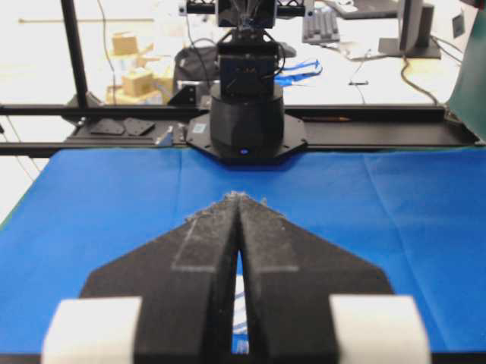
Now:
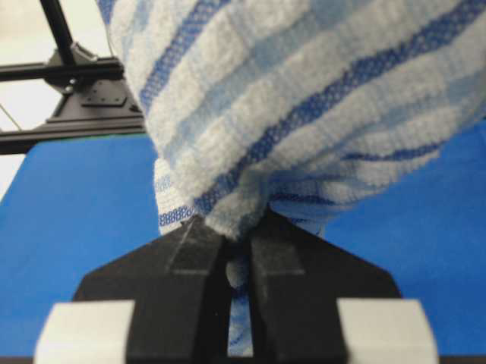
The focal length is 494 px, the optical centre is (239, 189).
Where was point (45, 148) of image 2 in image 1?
[64, 155]
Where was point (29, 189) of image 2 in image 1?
[54, 175]
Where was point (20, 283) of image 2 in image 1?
[48, 223]
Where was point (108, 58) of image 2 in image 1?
[112, 105]
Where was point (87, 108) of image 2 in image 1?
[95, 134]
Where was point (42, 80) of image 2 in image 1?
[60, 116]
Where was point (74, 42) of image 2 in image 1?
[89, 91]
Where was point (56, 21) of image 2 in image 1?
[79, 74]
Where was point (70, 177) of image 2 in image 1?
[83, 170]
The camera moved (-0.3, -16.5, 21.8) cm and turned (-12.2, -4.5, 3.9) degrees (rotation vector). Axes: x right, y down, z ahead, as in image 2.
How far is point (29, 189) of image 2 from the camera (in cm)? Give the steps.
Same point in image 1: (54, 175)
Lens distortion: small
With the camera's turn undone = (54, 175) rotated by (12.2, 4.5, -3.9) degrees = (89, 81)
Shift in y = 81 − 189 = -108 px
Pixels from centre = 81 − 189 = -108 px
Depth = (focal length × move down − pixels from centre × move ahead) / shift = (494 × (-16.5) − (-108) × 21.8) / (-108) = (-8151 − (-2354.4)) / (-108) = -5796.6 / (-108) = 53.7 cm
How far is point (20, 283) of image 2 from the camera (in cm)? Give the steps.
Same point in image 1: (48, 223)
Lens distortion: small
With the camera's turn undone = (48, 223) rotated by (12.2, 4.5, -3.9) degrees = (90, 129)
Shift in y = 129 − 283 = -154 px
Pixels from centre = 129 − 189 = -60 px
Depth = (focal length × move down − pixels from centre × move ahead) / shift = (494 × (-16.5) − (-60) × 21.8) / (-154) = (-8151 − (-1308)) / (-154) = -6843 / (-154) = 44.4 cm
